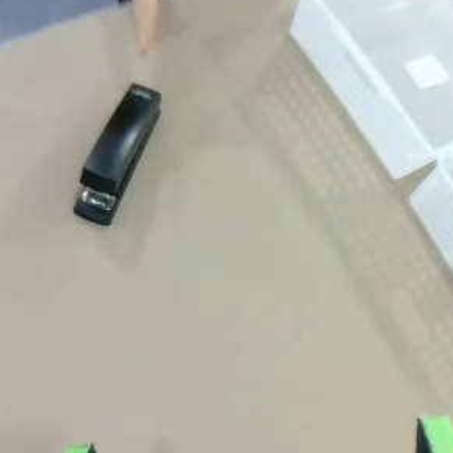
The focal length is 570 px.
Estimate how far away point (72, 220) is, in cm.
44.9
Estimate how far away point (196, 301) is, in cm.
45.1
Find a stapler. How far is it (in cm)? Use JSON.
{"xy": [123, 152], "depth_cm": 41.1}
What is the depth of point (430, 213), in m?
0.50
